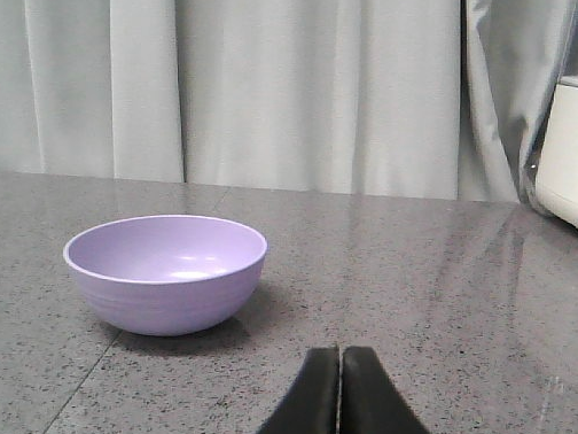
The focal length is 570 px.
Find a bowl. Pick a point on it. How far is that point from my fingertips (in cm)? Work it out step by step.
Where the fingertips would meet: at (343, 389), depth ≈ 12.0 cm
Bowl: at (188, 256), depth ≈ 45.4 cm
Forward = object depth - fingertip depth = 45.4 - 12.0 = 33.4 cm
Right of the fingertips ≈ -12.3 cm
Down from the fingertips ≈ -2.2 cm
Total distance = √(forward² + right² + down²) = √(33.4² + (-12.3)² + (-2.2)²) = 35.7 cm
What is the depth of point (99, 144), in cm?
77.5
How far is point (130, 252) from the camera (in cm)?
43.8
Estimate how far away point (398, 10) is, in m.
0.73
